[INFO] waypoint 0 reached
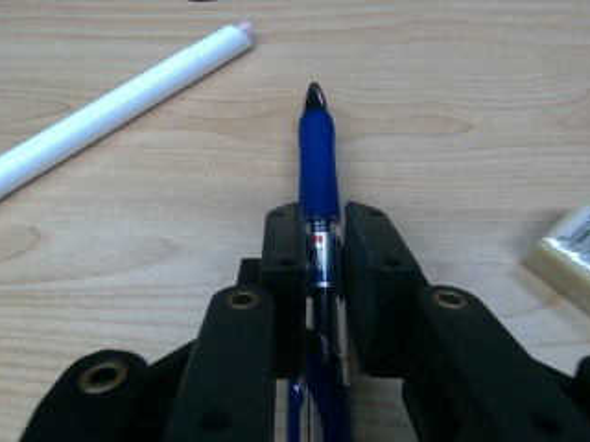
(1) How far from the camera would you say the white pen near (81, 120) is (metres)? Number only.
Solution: 0.150
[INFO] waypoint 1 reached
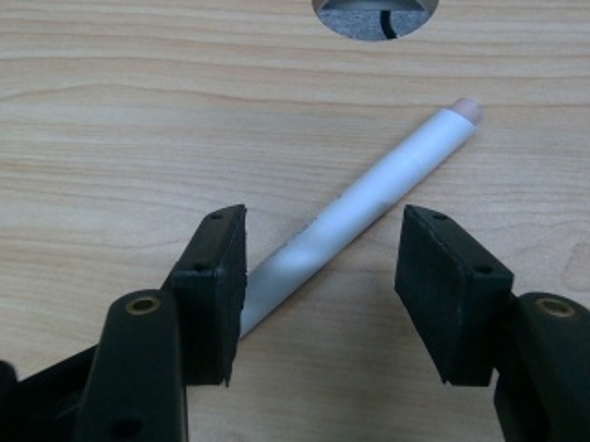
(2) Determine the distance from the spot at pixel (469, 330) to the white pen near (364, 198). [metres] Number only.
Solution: 0.053
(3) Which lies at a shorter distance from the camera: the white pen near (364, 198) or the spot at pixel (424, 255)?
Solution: spot at pixel (424, 255)
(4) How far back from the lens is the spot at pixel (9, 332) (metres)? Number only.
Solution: 0.123
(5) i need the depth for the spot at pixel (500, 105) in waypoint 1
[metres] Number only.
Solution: 0.137
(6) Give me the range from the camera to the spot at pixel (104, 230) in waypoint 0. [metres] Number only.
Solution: 0.135
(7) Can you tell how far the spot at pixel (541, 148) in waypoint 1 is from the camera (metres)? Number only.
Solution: 0.130
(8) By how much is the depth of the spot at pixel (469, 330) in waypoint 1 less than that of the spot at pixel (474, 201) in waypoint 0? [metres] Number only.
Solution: 0.057
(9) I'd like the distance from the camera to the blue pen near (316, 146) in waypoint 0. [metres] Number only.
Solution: 0.119
